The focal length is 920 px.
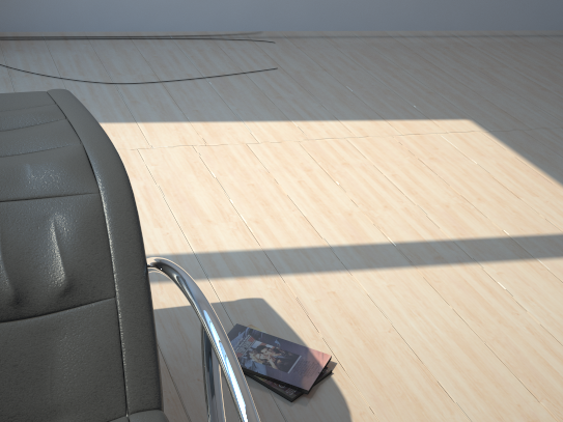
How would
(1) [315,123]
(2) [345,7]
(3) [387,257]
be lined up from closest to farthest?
(3) [387,257], (1) [315,123], (2) [345,7]

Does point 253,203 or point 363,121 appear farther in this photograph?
point 363,121

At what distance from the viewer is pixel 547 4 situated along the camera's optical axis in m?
6.37

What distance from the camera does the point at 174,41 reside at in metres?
5.43

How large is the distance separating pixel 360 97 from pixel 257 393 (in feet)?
8.49

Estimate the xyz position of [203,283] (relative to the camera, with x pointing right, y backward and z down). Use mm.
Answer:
(-258, -3072, 239)

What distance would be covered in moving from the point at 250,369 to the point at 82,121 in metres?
0.85

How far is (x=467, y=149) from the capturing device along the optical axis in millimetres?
4382

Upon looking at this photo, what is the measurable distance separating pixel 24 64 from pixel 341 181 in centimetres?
195

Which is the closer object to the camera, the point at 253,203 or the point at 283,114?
the point at 253,203

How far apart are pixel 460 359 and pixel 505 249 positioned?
796 mm

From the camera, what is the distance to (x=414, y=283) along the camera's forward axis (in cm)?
322

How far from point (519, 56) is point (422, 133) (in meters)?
1.78

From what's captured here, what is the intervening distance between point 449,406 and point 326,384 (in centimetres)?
35

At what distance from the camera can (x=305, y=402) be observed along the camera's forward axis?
2.58 m

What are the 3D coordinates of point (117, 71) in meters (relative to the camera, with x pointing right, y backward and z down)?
(-0.87, -4.86, -0.75)

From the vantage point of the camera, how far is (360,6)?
19.2 feet

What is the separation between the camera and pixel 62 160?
7.08ft

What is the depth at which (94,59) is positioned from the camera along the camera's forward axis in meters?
4.99

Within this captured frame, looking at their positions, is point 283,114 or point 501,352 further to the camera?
point 283,114

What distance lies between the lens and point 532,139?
4598 millimetres

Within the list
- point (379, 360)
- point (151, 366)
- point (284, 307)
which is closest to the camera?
point (151, 366)

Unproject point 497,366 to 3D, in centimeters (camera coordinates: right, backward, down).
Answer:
(65, -283, 47)
